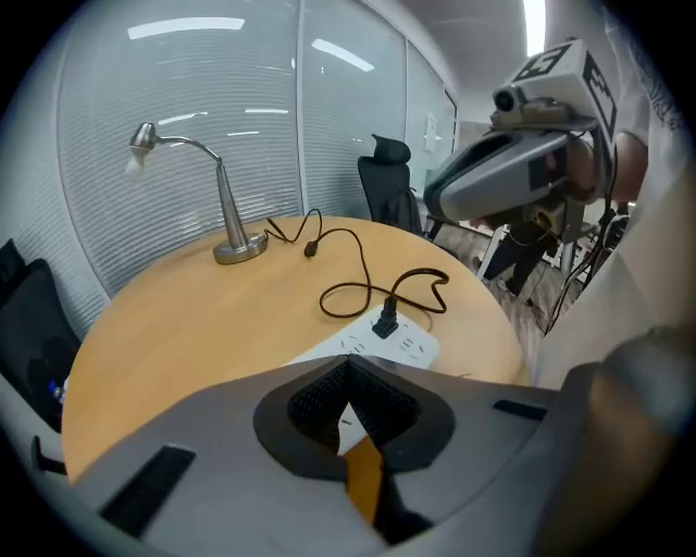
the strip at pixel column 375, row 347 distance to camera	154mm
the point at column 283, row 281 camera distance	301mm
the point at column 421, row 170 or the point at column 305, row 277 farther away	the point at column 421, row 170
depth to the point at column 278, row 349	182mm
lens-to-point at column 454, row 195 distance	76mm
